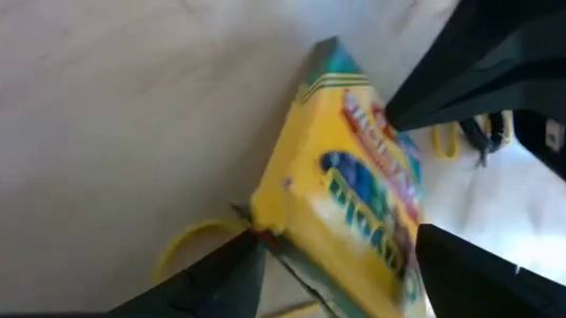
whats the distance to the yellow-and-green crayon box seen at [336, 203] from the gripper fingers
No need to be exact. 2 cm.
